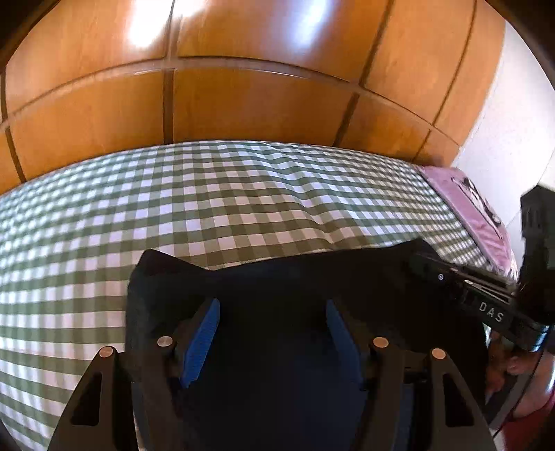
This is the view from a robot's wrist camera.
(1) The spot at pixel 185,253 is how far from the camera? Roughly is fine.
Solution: 0.18 meters
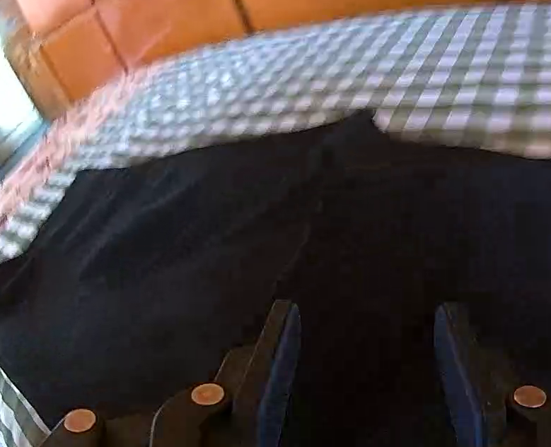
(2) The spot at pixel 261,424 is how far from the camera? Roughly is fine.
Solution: 0.07 meters
